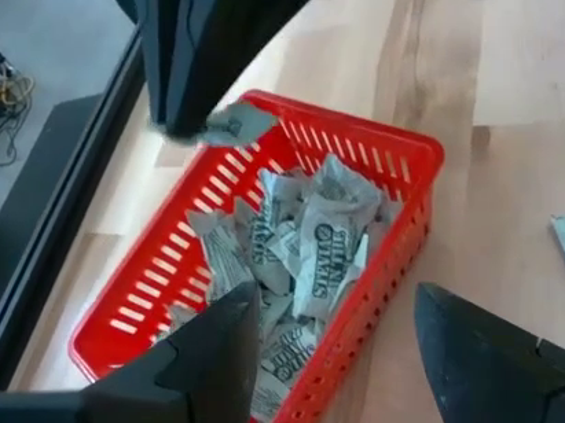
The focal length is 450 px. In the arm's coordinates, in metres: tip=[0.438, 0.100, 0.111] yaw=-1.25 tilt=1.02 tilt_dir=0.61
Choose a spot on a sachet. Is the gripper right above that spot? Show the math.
Sachet: pixel (228, 124)
Going straight down, the gripper lands at: (420, 392)
Offset right in the image ≈ -0.052 m
Offset up in the image ≈ 0.101 m
Image right, in the arm's axes = (cos(yaw), sin(yaw)) = (cos(-1.25), sin(-1.25)) = (0.315, -0.949)
Image up, in the arm's axes = (-sin(yaw), cos(yaw)) = (0.949, 0.315)
Move = offset right × image right + offset up × image up = -0.052 × (0.315, -0.949) + 0.101 × (0.949, 0.315) = (0.079, 0.081) m
Goal = tip + move = (0.438, 0.100) + (0.079, 0.081) = (0.517, 0.181) m
Length of the move = √(0.079² + 0.081²) = 0.113 m
Lined up (within 0.02 m)? 0.113 ≥ 0.02, so no
